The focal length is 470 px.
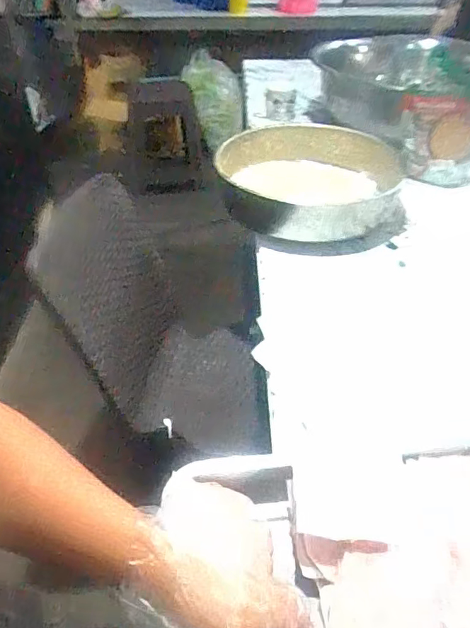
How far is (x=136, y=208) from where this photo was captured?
0.903m

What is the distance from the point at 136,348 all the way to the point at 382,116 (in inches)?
36.43

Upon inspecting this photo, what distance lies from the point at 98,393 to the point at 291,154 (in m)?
0.702

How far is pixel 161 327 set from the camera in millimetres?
998

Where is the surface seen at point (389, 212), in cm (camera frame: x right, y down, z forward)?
(28.9, -18.8, 87.2)

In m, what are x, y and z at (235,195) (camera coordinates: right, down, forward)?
(0.001, -0.209, 0.826)

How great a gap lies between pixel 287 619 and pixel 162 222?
0.709m

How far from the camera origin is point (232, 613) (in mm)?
303

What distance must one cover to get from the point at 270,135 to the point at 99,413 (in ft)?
2.289

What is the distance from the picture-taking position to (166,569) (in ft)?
0.977

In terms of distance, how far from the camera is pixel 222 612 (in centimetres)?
30.2

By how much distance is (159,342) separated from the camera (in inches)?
38.90

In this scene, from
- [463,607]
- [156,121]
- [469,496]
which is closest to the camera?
[463,607]

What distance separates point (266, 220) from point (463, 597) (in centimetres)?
61.7

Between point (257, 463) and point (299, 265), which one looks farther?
point (299, 265)

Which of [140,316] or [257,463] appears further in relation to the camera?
[140,316]

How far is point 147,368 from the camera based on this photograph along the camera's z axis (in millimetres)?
988

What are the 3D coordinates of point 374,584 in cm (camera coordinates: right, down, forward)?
(11.8, 22.8, 39.5)

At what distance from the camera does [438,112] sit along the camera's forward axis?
3.409 feet

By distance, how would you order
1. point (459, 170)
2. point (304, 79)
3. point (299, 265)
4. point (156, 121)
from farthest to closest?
point (156, 121), point (304, 79), point (459, 170), point (299, 265)

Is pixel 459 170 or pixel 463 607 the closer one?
pixel 463 607

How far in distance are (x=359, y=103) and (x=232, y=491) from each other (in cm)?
112.8

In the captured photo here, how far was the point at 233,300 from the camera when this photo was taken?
1016 millimetres
